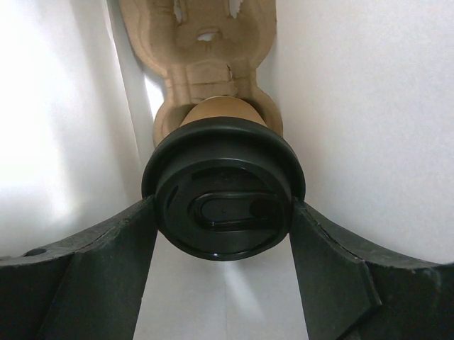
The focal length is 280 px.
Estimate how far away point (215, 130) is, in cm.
12.8
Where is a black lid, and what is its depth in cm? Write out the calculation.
Location: (223, 177)
Opposite edges: (158, 221), (293, 153)
Size in the image = √((293 - 158)² + (221 - 153)²) = 151 px
Physical size ≈ 7.6 cm
Distance from the camera = focal length · physical size / size in the image = 280 · 7.6 / 151 = 14.1 cm
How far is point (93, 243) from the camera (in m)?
0.085
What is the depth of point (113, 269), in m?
0.094
